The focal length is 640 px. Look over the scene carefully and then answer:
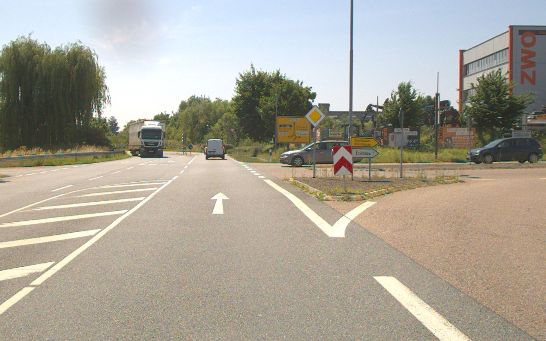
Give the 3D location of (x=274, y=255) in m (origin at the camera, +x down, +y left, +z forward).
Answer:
(1.12, -0.01, 8.99)

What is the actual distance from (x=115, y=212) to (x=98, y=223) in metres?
1.80

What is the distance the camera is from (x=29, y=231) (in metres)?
11.1

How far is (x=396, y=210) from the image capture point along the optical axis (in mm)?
14606

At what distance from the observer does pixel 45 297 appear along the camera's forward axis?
253 inches

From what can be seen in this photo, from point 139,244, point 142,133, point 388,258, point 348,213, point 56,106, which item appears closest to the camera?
point 388,258

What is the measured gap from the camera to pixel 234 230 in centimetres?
1115

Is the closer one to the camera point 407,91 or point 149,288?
point 149,288

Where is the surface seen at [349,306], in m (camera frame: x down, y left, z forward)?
(1.24, -0.72, 6.22)

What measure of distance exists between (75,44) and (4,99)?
35.7 ft

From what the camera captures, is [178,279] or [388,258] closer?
[178,279]

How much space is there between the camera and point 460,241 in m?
10.2

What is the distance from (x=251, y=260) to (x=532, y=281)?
135 inches

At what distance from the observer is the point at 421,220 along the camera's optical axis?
12950 mm

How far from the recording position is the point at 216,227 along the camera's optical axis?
11547 mm

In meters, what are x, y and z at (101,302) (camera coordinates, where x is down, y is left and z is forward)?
(1.24, 1.70, 6.33)

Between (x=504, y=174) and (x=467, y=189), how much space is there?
836 centimetres

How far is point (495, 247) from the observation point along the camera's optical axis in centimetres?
966

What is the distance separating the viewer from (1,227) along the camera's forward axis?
462 inches

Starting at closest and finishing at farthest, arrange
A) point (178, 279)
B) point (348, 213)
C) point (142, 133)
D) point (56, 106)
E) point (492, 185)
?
1. point (178, 279)
2. point (348, 213)
3. point (492, 185)
4. point (142, 133)
5. point (56, 106)

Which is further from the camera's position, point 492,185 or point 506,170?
point 506,170

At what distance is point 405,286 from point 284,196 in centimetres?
1043

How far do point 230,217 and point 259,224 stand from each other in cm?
123
